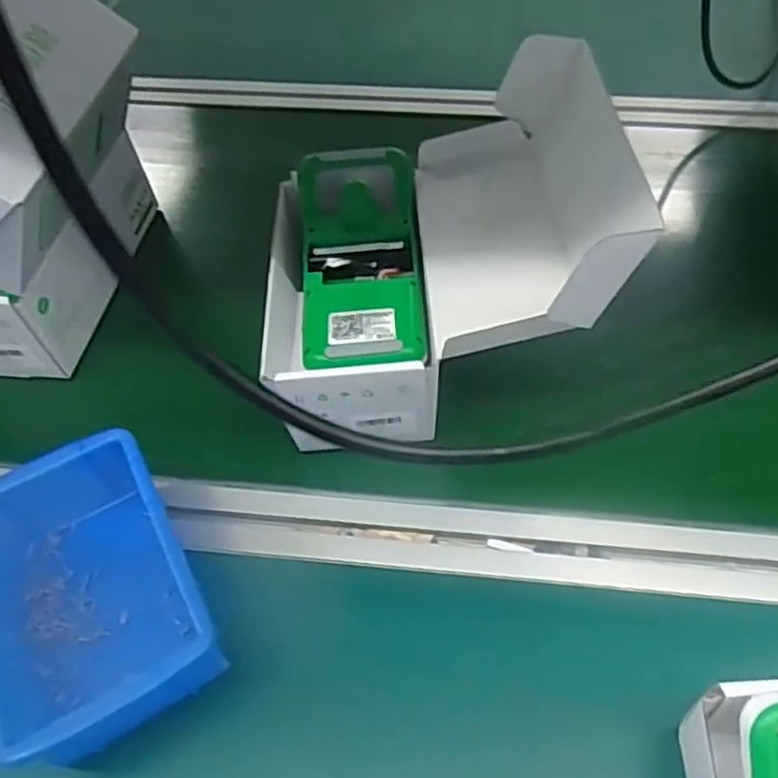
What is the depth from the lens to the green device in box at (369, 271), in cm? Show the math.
Edge pixels: (348, 150), (366, 365)
Physical size across the view: about 13.4 cm
Size in the image = sqrt((366 - 348)^2 + (365 - 150)^2) = 216 px
Focal length: about 720 px
Depth = focal length * physical size / size in the image = 720 * 13.4 / 216 = 44.7 cm
